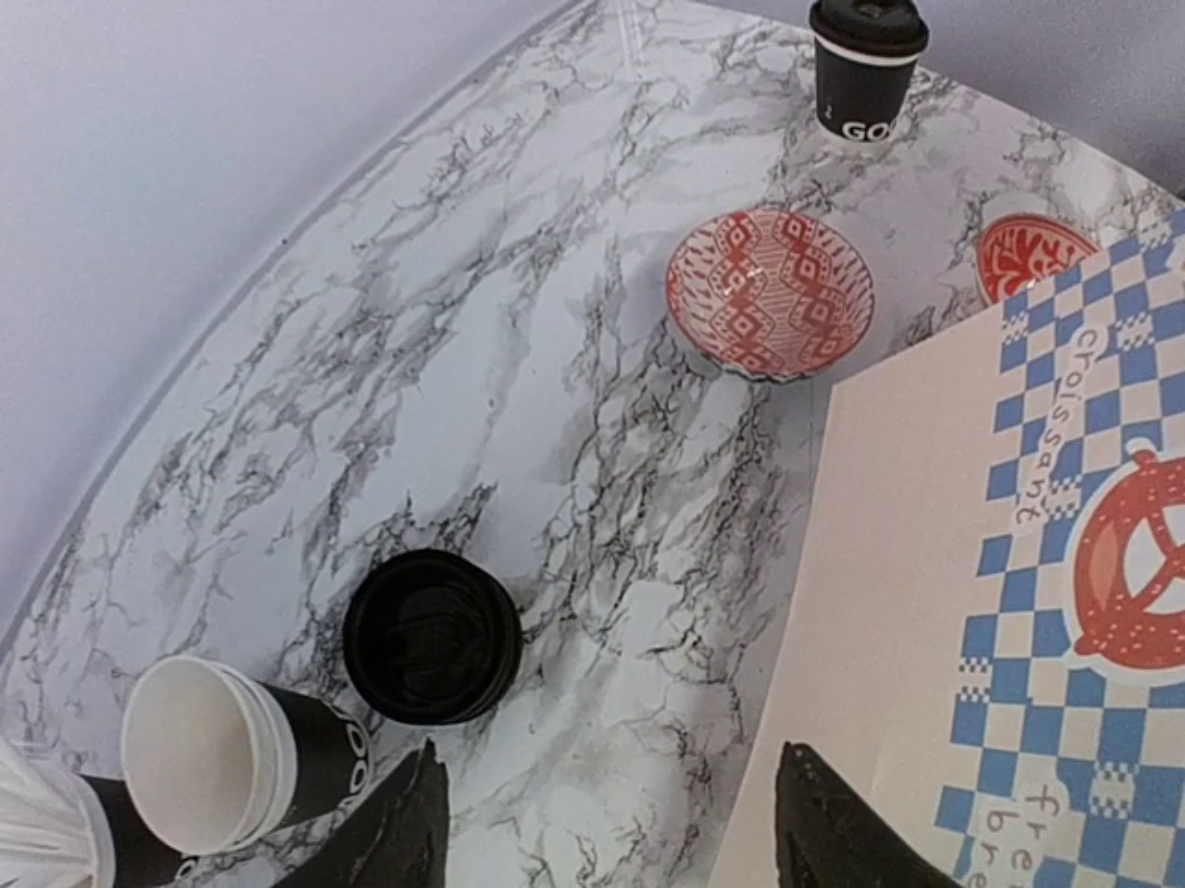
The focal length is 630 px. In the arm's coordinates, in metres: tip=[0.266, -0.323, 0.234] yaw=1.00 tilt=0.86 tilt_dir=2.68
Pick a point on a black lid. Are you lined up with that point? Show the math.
Black lid: pixel (434, 633)
Where the gripper would land if lowered vertically: (670, 738)
Offset right in the picture: about -0.118 m
Offset up in the picture: about 0.055 m
Picture right, in the arm's axes = (cos(yaw), sin(yaw)) = (cos(1.00), sin(1.00)) = (0.540, 0.841)
Picture up, in the arm's axes = (-sin(yaw), cos(yaw)) = (-0.841, 0.540)
Move = offset right * picture right + offset up * picture up = -0.118 * (0.540, 0.841) + 0.055 * (-0.841, 0.540) = (-0.110, -0.070) m
Goal = tip + move = (0.266, -0.323) + (-0.110, -0.070) = (0.156, -0.393) m
Distance to move = sqrt((-0.110)^2 + (-0.070)^2) = 0.130 m
Lined up (within 0.02 m)? 0.130 >= 0.02, so no
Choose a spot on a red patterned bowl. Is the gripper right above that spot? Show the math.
Red patterned bowl: pixel (767, 285)
Where the gripper would land if lowered vertically: (670, 738)
Offset right in the picture: about 0.077 m
Offset up in the picture: about 0.263 m
Picture right, in the arm's axes = (cos(yaw), sin(yaw)) = (cos(1.00), sin(1.00)) = (0.540, 0.841)
Picture up, in the arm's axes = (-sin(yaw), cos(yaw)) = (-0.841, 0.540)
Move = offset right * picture right + offset up * picture up = 0.077 * (0.540, 0.841) + 0.263 * (-0.841, 0.540) = (-0.180, 0.207) m
Goal = tip + move = (0.266, -0.323) + (-0.180, 0.207) = (0.086, -0.116) m
Distance to move = sqrt((-0.180)^2 + 0.207^2) = 0.274 m
Lined up (within 0.02 m)? 0.274 >= 0.02, so no
